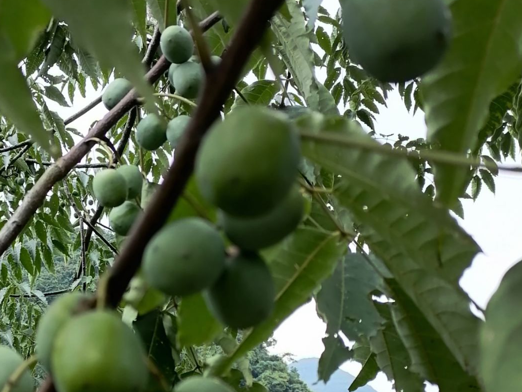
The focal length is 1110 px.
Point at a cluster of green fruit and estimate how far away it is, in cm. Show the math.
Position in the image: (243, 216)
Endpoints: (180, 296), (275, 112)
Size in the image = √((275 − 180)² + (296 − 112)²) = 207 px
Physical size ≈ 4.9 cm
Distance from the camera = focal length × physical size / size in the image = 1110 × 4.9 / 207 = 26.3 cm
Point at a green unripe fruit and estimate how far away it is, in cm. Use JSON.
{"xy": [396, 25], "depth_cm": 26.1}
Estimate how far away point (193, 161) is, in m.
0.254
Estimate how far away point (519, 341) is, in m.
0.241
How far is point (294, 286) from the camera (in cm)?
37.1
